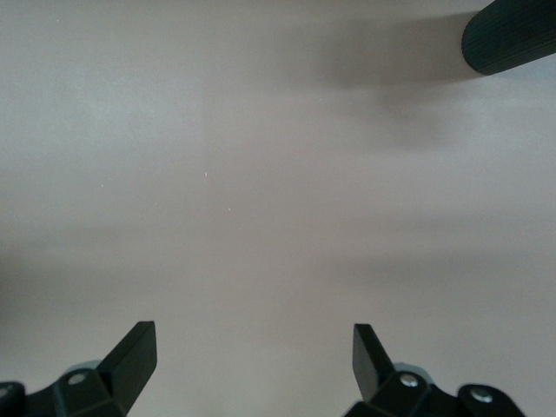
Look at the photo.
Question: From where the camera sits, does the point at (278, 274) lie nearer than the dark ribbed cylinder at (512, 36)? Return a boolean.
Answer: false

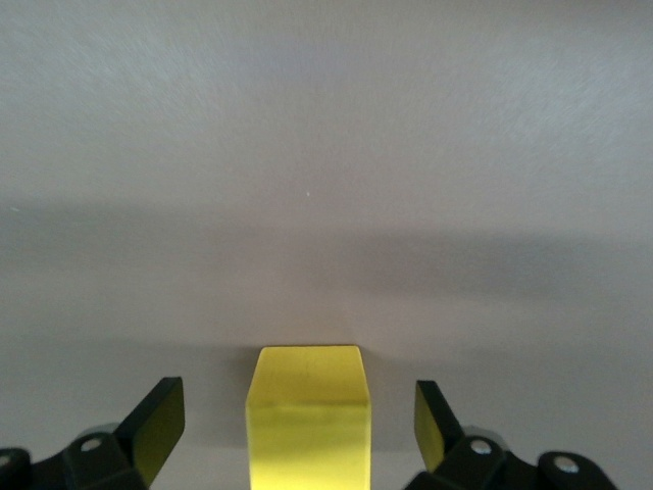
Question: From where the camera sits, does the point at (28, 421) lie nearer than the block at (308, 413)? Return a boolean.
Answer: false

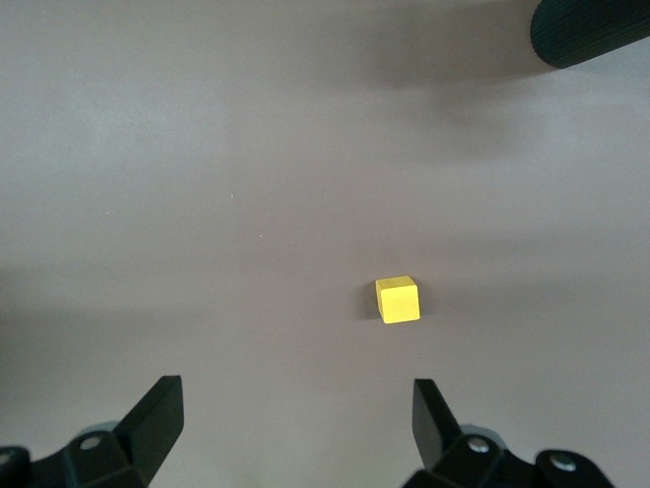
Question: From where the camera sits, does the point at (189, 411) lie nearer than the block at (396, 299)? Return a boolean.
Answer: false

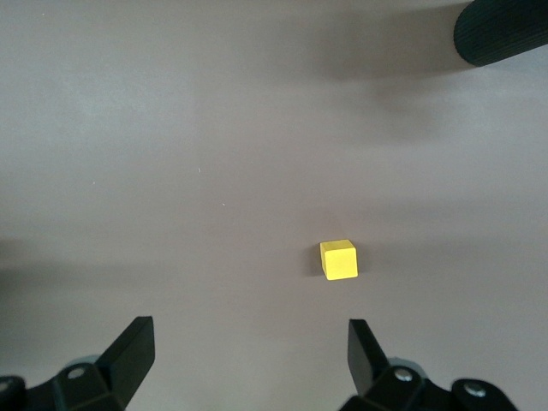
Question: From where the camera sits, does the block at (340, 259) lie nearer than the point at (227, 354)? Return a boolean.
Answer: true

